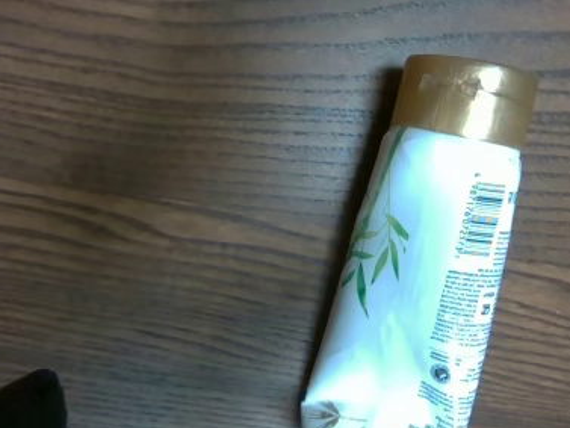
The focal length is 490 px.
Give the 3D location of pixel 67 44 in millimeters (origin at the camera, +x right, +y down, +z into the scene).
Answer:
(-83, -65, 195)

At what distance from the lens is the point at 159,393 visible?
219 mm

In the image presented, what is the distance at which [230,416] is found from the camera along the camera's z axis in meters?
0.222

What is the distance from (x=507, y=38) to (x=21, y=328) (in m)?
0.237

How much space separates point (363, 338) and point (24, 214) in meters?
0.144

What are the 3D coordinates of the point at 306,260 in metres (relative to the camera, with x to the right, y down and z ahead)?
(0.010, 0.020, 0.212)

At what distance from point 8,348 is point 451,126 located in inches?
7.87

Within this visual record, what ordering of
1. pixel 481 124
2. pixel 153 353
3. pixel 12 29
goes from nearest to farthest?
pixel 481 124
pixel 12 29
pixel 153 353

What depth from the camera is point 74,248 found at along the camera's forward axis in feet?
0.680

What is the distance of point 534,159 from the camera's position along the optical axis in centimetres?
20.9

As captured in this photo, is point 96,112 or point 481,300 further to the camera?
point 96,112

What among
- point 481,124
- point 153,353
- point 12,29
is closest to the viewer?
point 481,124

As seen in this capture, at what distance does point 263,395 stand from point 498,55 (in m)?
0.180

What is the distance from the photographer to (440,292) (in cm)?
17.2

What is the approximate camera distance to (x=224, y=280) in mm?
212

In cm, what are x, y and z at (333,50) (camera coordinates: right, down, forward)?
(2.0, -6.6, 19.9)

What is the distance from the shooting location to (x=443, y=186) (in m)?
0.165

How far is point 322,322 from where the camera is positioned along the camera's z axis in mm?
216

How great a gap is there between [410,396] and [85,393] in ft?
0.457

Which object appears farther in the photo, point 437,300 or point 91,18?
point 91,18

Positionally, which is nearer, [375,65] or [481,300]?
[481,300]

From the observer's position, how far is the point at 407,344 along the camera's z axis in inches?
7.12

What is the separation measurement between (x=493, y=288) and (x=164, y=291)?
0.435 feet
